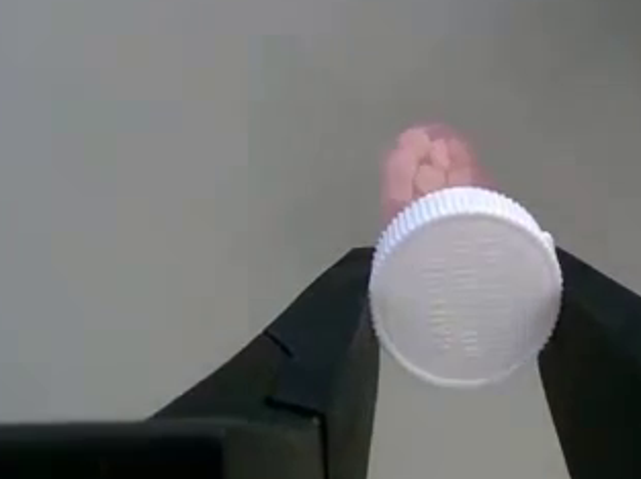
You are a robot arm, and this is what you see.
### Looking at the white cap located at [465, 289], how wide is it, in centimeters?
Edge to edge, the white cap located at [465, 289] spans 2.3 cm.

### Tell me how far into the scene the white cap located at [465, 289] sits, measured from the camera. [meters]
From where the picture was taken, the white cap located at [465, 289] is about 0.076 m away.

